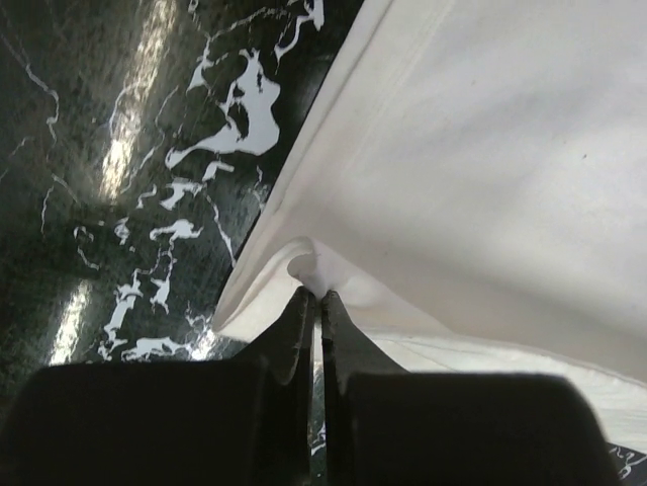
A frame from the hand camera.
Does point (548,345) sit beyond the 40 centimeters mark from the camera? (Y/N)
N
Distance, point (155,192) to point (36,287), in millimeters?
79
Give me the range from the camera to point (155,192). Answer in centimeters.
17
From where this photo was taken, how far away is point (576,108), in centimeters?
18
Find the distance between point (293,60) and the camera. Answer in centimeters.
15
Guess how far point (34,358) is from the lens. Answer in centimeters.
21
